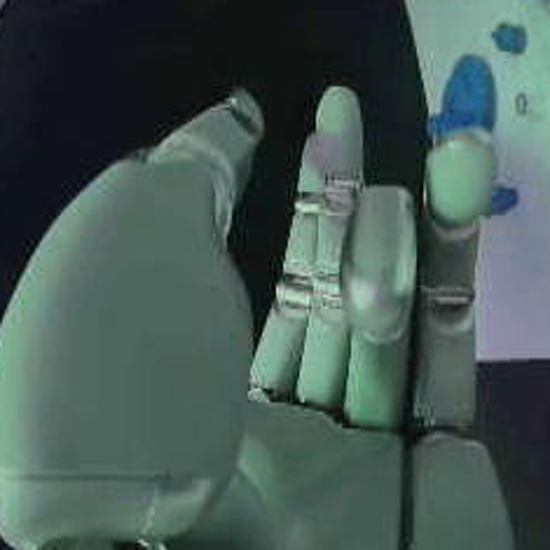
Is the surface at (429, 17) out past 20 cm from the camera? yes
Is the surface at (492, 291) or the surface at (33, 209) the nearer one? surface at (492, 291)
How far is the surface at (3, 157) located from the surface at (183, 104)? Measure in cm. 56.9
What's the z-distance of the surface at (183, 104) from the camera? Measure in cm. 63.4
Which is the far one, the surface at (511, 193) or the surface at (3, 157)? surface at (3, 157)
